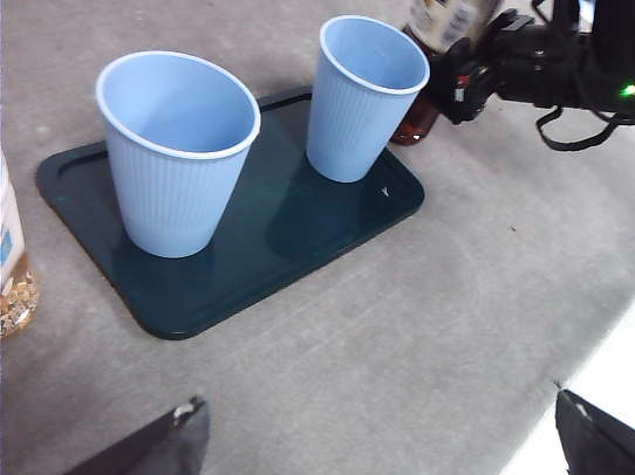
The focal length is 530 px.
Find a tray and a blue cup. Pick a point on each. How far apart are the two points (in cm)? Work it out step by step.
Tray: at (289, 219), depth: about 41.0 cm
Blue cup: at (373, 70), depth: about 42.9 cm
Difference in the image plane: about 13.8 cm
Depth difference = 42.9 - 41.0 = 1.9 cm
Distance = sqrt(difference in the image plane^2 + depth difference^2) = sqrt(13.8^2 + 1.9^2) = 13.9 cm
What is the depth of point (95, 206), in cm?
35.2
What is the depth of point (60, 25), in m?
0.434
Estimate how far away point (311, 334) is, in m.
0.367
